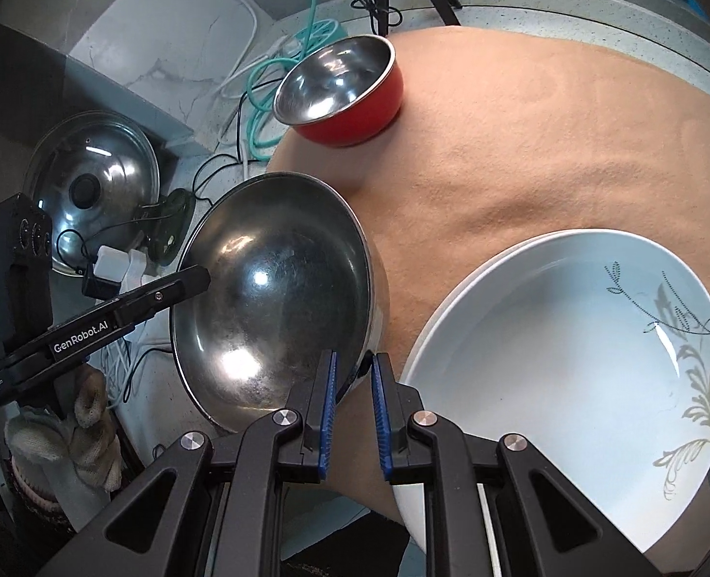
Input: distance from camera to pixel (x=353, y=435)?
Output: About 0.185m
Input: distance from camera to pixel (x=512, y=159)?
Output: About 0.168m
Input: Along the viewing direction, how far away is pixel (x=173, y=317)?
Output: About 0.173m
